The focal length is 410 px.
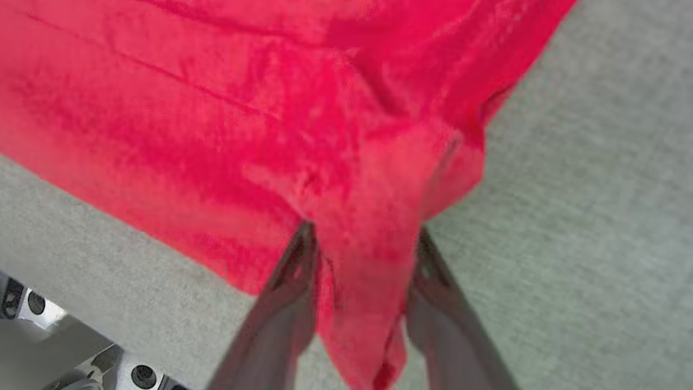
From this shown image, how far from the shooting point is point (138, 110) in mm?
122

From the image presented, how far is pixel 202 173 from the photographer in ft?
0.39

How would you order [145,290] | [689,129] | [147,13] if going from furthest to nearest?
[145,290] > [147,13] > [689,129]

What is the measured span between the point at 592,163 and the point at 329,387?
0.10m

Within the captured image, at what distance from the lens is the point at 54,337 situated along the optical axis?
0.38 metres

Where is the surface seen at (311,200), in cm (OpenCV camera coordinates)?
(-0.9, 0.1, 10.4)

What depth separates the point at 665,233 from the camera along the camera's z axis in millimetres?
100

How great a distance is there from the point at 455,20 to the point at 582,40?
0.03 metres

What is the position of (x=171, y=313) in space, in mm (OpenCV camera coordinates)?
(-62, 42, 142)

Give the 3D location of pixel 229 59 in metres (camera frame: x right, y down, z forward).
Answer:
(-0.032, -0.037, 0.111)

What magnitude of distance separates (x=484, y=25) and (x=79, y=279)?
0.16m

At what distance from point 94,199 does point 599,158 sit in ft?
0.49

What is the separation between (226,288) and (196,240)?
2.0cm

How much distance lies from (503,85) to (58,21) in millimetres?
133

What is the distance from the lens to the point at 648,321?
0.343 feet

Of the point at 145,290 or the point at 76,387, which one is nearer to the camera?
the point at 145,290

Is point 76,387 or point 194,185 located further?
point 76,387

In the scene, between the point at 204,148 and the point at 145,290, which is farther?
the point at 145,290

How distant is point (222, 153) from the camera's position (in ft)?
0.38

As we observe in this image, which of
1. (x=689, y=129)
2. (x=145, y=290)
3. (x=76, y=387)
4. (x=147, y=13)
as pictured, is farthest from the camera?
(x=76, y=387)

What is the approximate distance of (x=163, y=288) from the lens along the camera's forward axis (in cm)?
14.1

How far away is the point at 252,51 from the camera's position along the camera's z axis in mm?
109

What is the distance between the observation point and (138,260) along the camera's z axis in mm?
141
